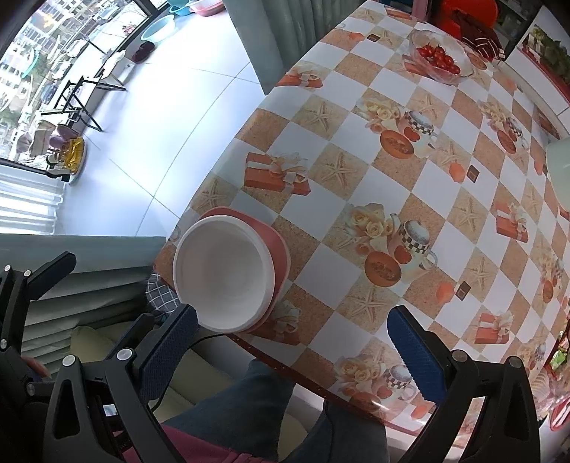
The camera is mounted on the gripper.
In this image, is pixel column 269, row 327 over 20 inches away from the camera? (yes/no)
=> No
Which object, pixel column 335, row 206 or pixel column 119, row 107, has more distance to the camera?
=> Pixel column 119, row 107
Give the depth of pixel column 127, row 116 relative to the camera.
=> 44.4 inches
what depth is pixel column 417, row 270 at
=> 10.5 inches
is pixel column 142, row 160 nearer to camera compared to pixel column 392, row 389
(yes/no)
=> No
